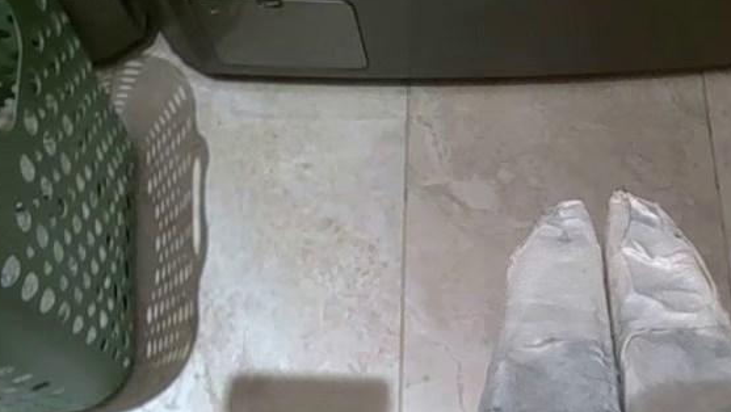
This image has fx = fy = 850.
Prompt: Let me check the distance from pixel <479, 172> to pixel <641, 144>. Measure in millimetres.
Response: That's roughly 178 millimetres.

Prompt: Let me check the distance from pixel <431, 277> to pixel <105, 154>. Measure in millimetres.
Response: That's roughly 324 millimetres.

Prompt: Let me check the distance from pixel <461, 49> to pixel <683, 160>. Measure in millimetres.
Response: That's roughly 264 millimetres.

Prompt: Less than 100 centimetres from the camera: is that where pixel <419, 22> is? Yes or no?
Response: yes

